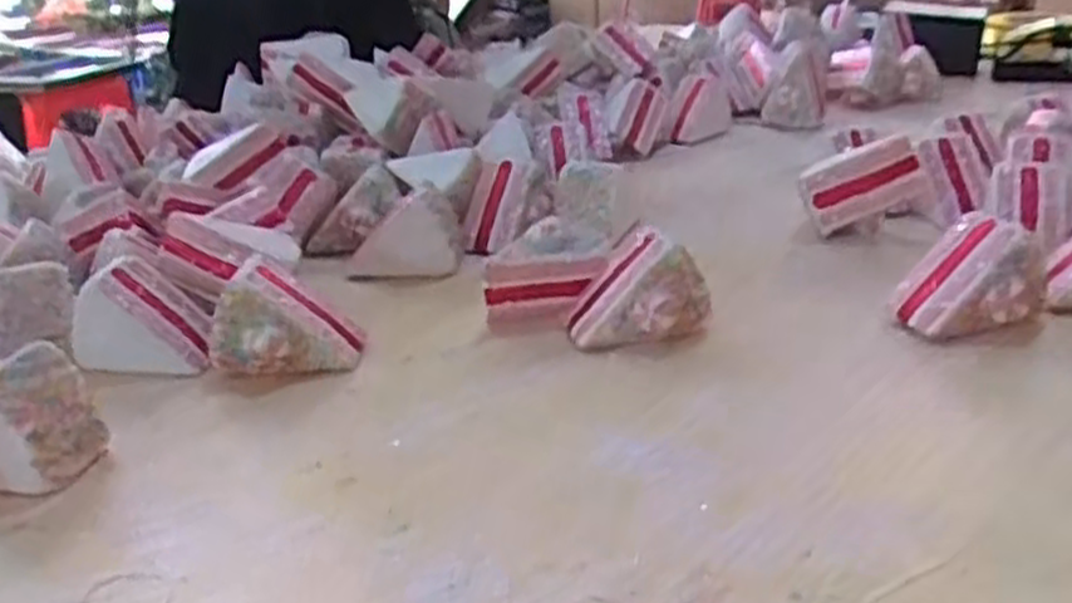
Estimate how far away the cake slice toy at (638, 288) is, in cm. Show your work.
Endpoints: (573, 309), (711, 309)
Physical size ≈ 8.8 cm
Size in pixels = 711 - 573 = 138 px
Focal length ≈ 970 px
Distance = focal length × physical size / size in pixels = 970 × 8.8 / 138 = 61.9 cm
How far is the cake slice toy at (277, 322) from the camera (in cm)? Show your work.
Endpoints: (209, 339), (365, 338)
Physical size ≈ 9.7 cm
Size in pixels = √((365 - 209)² + (339 - 338)²) = 156 px
Distance = focal length × physical size / size in pixels = 970 × 9.7 / 156 = 60.3 cm
